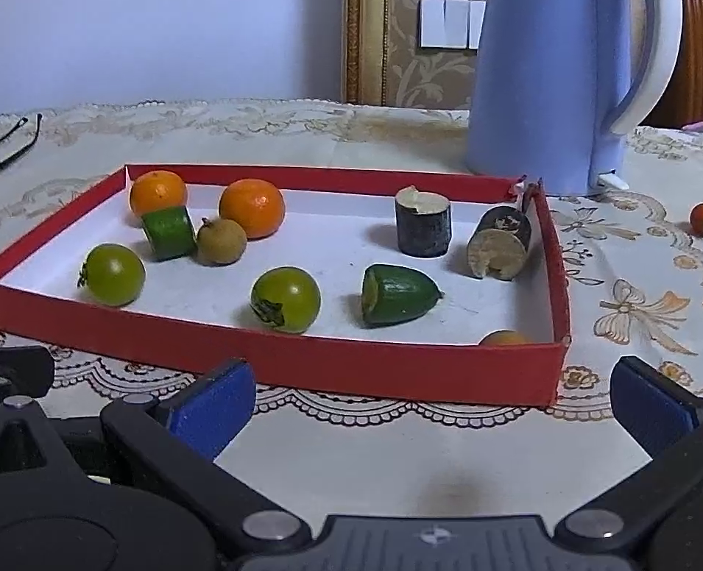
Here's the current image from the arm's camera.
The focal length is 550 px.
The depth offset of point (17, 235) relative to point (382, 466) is 0.179m.
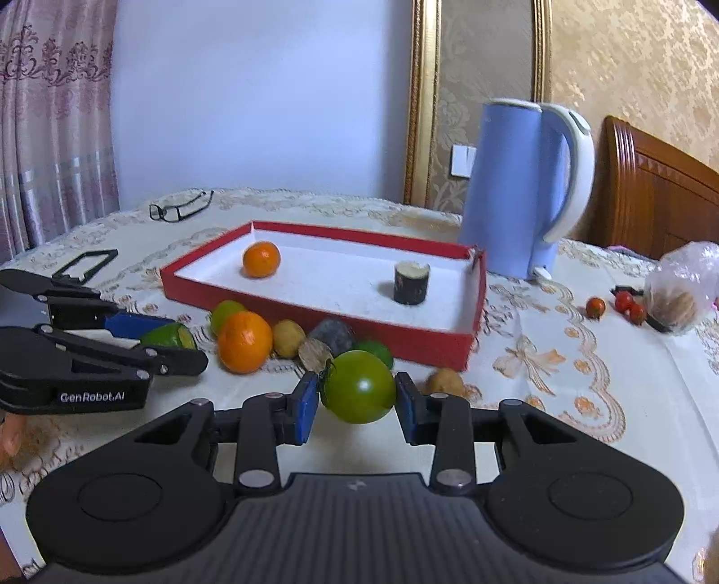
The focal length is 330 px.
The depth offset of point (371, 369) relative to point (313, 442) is -0.058m.
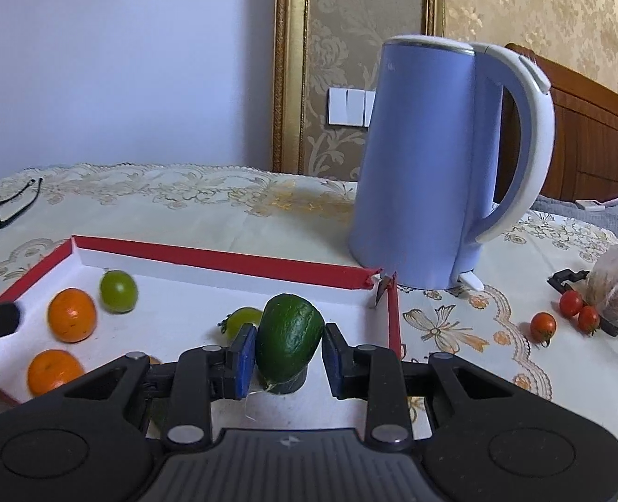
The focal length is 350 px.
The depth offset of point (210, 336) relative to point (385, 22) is -0.430m.
